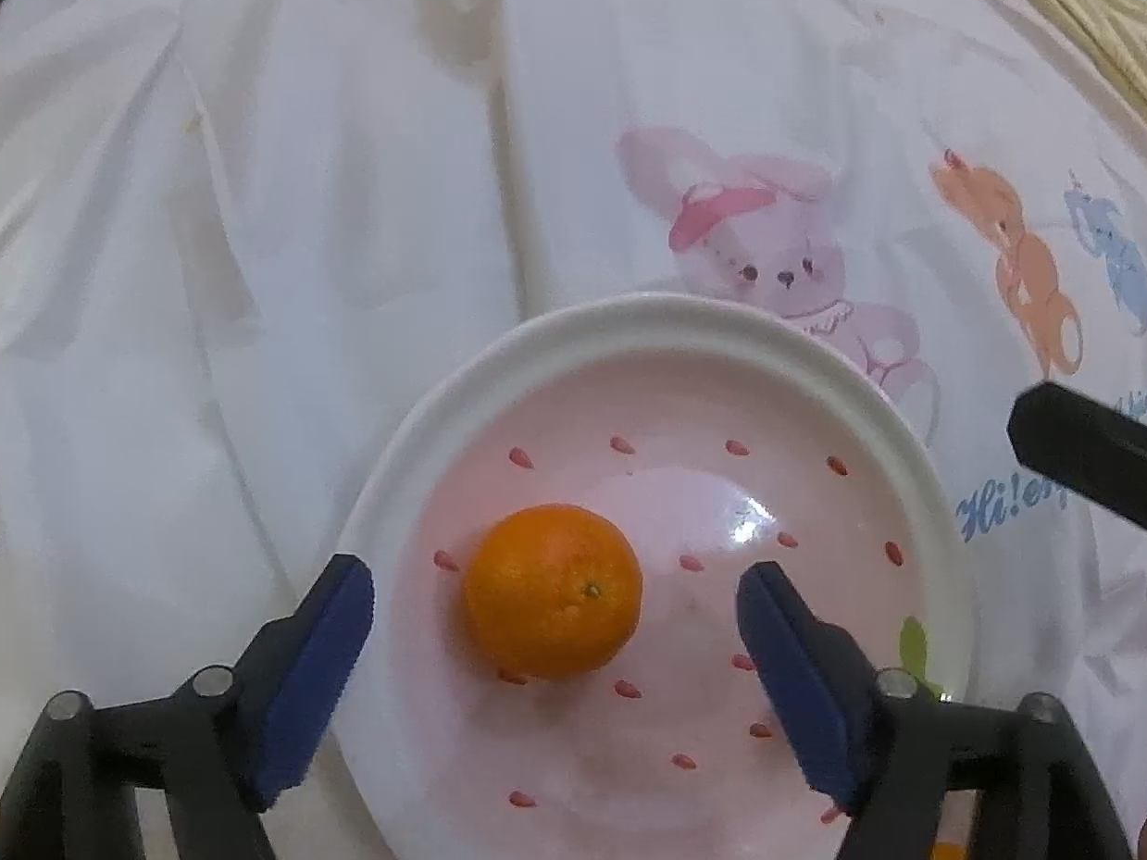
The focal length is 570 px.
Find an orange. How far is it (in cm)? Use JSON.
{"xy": [552, 585], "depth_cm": 12.9}
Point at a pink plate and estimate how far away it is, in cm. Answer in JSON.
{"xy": [634, 811], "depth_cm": 13.8}
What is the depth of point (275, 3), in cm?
20.1
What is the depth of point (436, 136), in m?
0.190
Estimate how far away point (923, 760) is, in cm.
5.5
